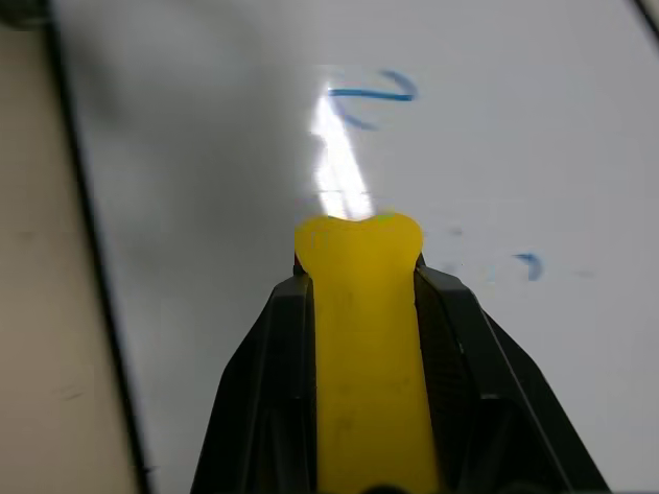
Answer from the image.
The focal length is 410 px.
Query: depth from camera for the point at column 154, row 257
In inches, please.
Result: 4.9 inches
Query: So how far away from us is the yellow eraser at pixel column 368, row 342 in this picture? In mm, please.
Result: 84 millimetres
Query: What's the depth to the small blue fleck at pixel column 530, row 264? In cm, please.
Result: 13.1 centimetres
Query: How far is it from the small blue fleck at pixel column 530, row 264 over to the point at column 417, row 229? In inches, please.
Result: 2.1 inches
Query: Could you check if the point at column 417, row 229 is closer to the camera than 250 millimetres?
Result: yes
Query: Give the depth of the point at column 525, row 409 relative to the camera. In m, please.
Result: 0.059 metres
